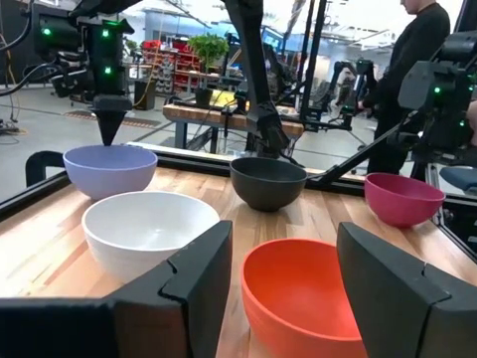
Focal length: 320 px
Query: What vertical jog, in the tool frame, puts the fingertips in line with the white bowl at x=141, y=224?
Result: 15.1 cm down
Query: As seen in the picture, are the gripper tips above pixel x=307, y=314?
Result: yes
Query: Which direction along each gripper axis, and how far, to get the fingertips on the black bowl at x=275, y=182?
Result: 1.2 cm right, then 13.3 cm down, then 42.0 cm forward
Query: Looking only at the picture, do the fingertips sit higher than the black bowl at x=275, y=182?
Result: no
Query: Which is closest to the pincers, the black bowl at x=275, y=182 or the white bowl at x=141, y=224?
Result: white bowl
